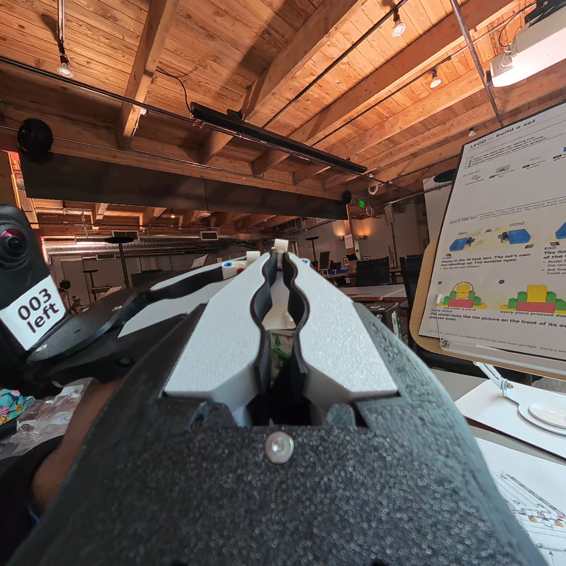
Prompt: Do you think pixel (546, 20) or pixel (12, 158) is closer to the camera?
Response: pixel (546, 20)

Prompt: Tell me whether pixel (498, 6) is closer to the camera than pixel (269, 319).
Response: no

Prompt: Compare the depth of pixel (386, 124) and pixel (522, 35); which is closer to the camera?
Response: pixel (522, 35)

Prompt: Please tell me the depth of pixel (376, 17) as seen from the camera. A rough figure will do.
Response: 245 cm

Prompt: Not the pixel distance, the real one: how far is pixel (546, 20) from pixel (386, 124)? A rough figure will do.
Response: 246 cm

